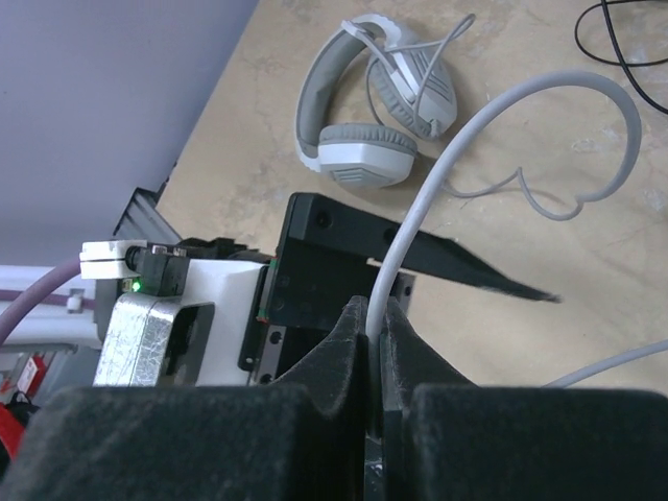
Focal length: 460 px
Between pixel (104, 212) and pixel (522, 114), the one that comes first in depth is pixel (522, 114).
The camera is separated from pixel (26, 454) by 0.03 metres.
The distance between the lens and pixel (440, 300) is 0.47 metres.
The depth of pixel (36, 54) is 0.61 metres.
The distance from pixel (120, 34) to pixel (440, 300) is 0.57 metres.
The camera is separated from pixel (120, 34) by 0.66 metres.
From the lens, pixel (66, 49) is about 0.63 metres away.
